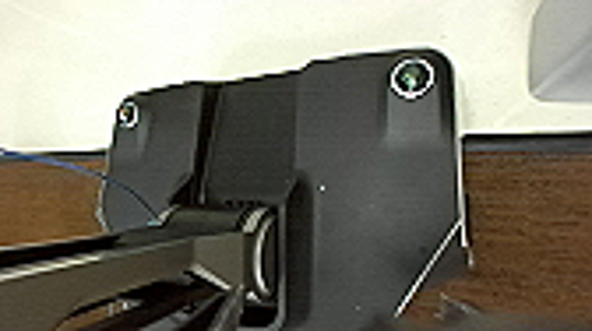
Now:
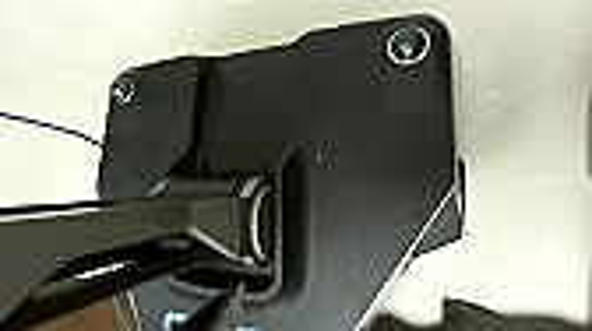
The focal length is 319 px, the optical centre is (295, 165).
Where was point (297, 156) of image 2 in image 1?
[301, 188]
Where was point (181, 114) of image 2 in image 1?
[185, 140]
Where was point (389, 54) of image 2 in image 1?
[393, 85]
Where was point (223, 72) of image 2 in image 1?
[228, 97]
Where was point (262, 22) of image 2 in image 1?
[266, 44]
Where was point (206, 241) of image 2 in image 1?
[211, 279]
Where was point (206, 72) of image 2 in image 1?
[210, 97]
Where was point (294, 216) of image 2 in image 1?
[297, 248]
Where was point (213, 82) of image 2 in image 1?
[218, 107]
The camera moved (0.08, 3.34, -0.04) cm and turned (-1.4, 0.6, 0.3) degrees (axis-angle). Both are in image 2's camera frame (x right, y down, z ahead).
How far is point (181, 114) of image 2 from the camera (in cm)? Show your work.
Match in image 1: (185, 140)
Lens distortion: small
With the camera's turn undone = (185, 140) rotated by (1.4, -0.6, -0.3) degrees = (181, 133)
Disparity in y = 133 - 114 = 19 px
Pixels from centre = 133 - 165 = -32 px
Depth = (focal length · move down - pixels from centre · move ahead) / disparity = (319 · 3.34 - (-32) · (-0.04)) / 19 = (1065.46 - 1.28) / 19 = 1064.18 / 19 = 56.0 cm
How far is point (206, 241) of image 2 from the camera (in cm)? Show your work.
Match in image 1: (211, 279)
Lens distortion: small
With the camera's turn undone = (211, 279) rotated by (1.4, -0.6, -0.3) degrees = (209, 271)
Disparity in y = 271 - 241 = 30 px
Pixels from centre = 271 - 165 = 106 px
Depth = (focal length · move down - pixels from centre · move ahead) / disparity = (319 · 3.34 - 106 · (-0.04)) / 30 = (1065.46 - (-4.24)) / 30 = 1069.7 / 30 = 35.7 cm
